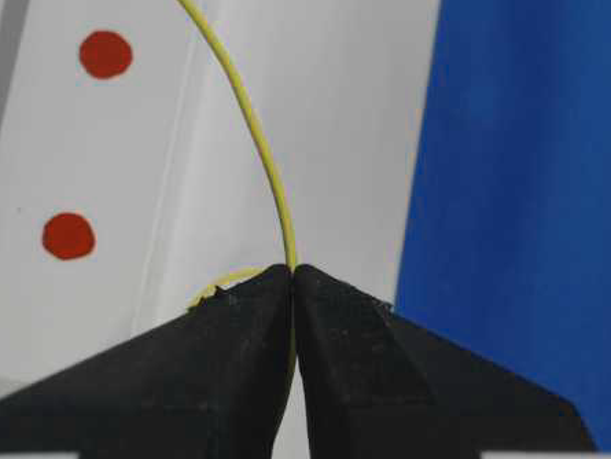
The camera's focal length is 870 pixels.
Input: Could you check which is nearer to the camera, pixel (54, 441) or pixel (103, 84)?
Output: pixel (54, 441)
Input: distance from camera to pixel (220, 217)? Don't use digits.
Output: twenty-nine centimetres
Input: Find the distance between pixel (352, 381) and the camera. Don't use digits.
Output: nine centimetres
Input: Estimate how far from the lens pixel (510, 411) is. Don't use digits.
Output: eight centimetres
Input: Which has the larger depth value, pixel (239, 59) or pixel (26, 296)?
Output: pixel (239, 59)
